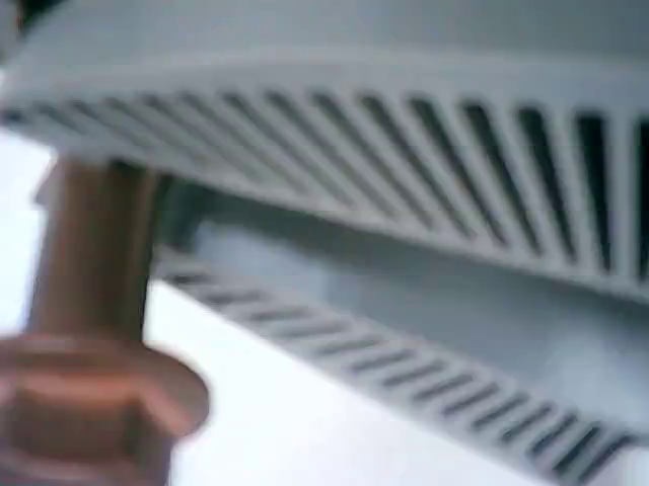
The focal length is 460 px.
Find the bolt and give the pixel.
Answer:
[96,354]

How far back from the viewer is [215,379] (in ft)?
0.763
